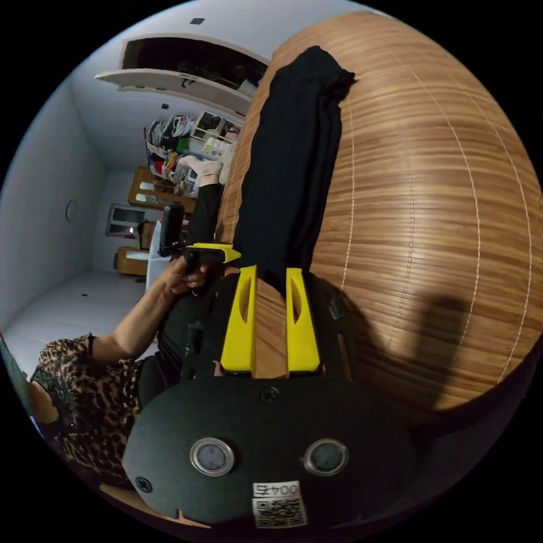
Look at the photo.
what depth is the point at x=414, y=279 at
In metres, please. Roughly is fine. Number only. 0.09
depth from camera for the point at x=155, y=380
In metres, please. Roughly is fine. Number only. 0.24
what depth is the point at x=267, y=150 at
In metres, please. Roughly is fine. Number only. 0.24
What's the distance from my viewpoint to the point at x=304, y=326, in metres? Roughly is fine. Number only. 0.08
